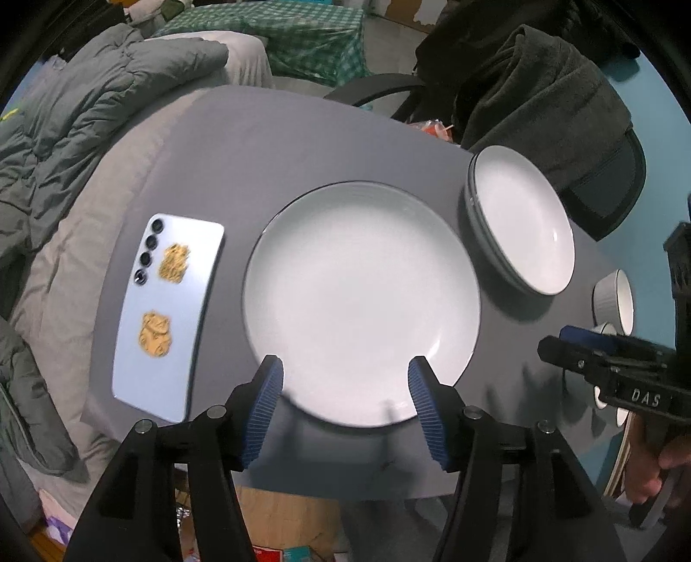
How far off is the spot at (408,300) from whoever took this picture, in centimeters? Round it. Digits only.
19

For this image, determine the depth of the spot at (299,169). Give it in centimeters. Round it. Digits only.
20

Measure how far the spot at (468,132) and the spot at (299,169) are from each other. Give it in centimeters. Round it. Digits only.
44

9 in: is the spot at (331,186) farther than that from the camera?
nope

